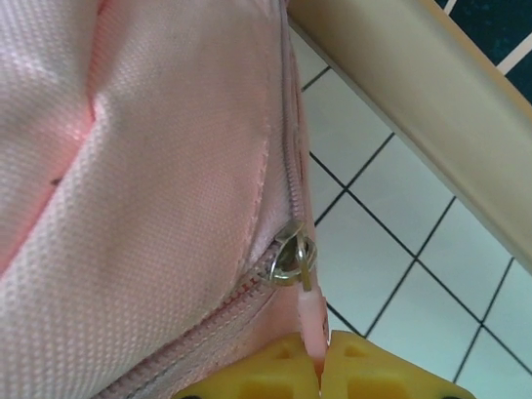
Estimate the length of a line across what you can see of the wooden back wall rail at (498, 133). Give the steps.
Physical size ≈ 11.9 cm
Edges: (446, 184), (529, 104)
Size in the image = sqrt((529 - 446)^2 + (184 - 104)^2) = 115 px
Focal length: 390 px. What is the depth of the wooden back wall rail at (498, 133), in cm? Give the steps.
Distance = focal length * physical size / size in the image = 390 * 11.9 / 115 = 40.4 cm
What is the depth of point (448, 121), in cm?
41.1
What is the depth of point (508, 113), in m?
0.367
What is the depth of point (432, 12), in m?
0.344
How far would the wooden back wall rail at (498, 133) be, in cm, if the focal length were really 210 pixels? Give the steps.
Distance = focal length * physical size / size in the image = 210 * 11.9 / 115 = 21.7 cm
